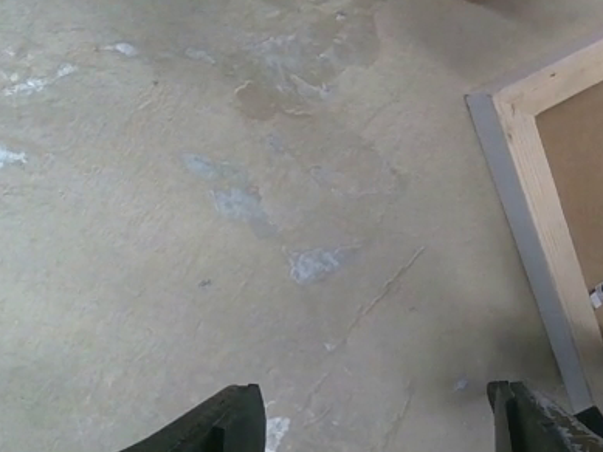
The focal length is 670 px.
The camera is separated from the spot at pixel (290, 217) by 25.1 cm.
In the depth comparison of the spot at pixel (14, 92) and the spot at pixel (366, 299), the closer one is the spot at pixel (14, 92).
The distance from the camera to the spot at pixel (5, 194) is 22.8 cm.
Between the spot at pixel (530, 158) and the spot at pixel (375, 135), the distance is 6.6 cm.
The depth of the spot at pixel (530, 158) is 26.4 cm.
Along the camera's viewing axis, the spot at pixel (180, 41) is 23.3 cm out.
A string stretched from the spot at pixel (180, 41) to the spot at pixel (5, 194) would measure 7.3 cm.
